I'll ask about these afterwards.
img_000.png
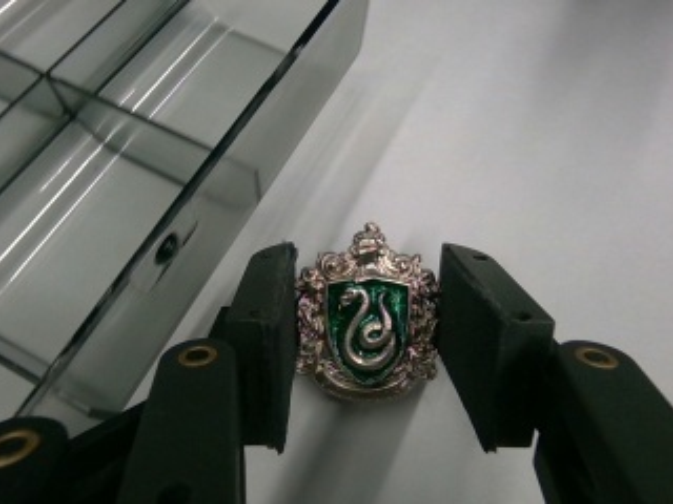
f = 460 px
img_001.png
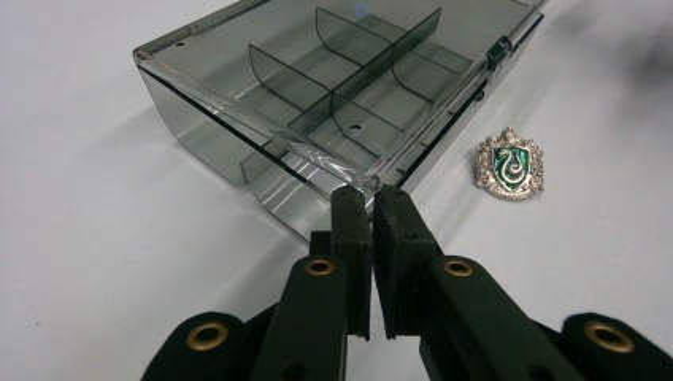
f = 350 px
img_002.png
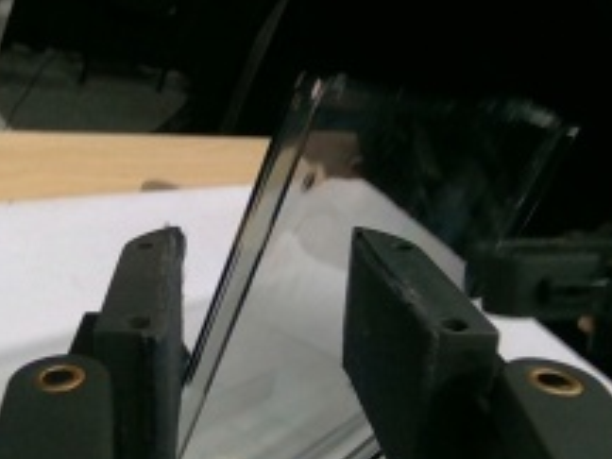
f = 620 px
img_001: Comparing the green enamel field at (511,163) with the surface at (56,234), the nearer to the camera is the surface at (56,234).
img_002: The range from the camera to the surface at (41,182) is 36.8 cm.
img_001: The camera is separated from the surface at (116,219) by 15.5 cm.
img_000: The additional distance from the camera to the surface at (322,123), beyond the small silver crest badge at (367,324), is 5.8 cm.
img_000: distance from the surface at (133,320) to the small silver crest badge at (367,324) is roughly 4.3 cm
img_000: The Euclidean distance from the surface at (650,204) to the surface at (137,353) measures 15.1 cm.
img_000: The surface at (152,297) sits 8.6 cm from the camera.
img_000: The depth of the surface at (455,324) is 8.6 cm.
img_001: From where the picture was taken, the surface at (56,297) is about 13.4 cm away.
